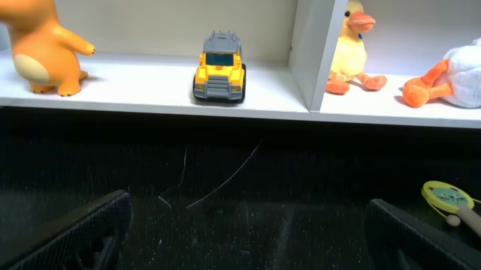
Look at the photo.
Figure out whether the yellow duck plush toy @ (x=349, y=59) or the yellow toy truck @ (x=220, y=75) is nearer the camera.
yellow toy truck
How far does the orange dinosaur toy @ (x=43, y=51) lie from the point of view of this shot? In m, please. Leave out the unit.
0.270
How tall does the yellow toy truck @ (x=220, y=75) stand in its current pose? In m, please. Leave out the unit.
0.069
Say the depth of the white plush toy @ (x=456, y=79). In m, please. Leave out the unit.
0.300
